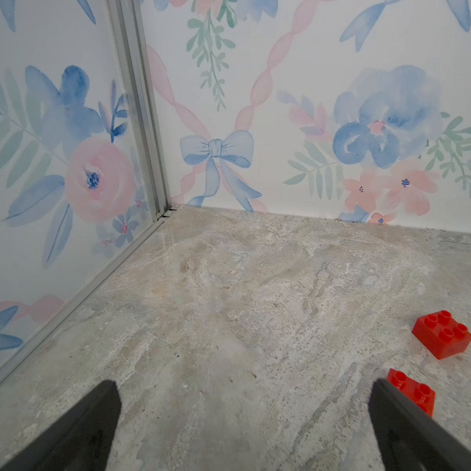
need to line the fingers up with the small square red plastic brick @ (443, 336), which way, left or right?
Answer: I'd say right.
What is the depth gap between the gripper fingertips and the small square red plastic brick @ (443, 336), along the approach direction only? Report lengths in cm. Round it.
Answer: Roughly 11 centimeters ahead of the tips.
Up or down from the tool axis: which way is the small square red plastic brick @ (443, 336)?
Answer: Shift down.
